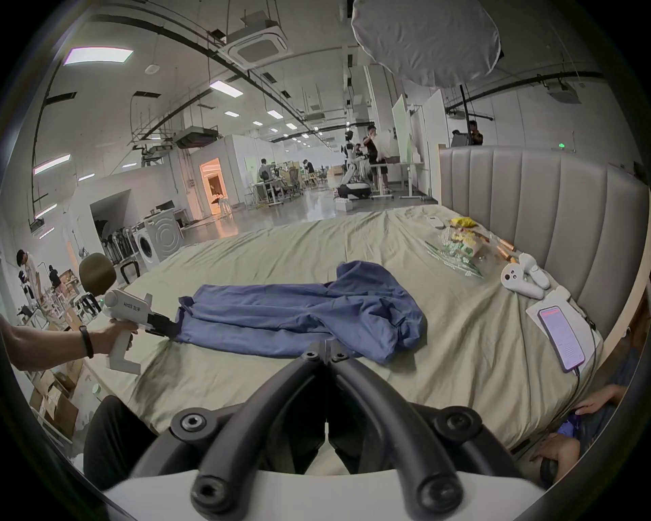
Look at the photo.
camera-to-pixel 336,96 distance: 4.78 m.
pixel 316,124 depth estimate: 5.45 m.
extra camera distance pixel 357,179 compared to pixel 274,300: 3.42 m.
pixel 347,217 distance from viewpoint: 1.03 m.
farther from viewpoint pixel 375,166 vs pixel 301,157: Pixel 301,157.
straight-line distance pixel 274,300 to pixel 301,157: 6.38 m.
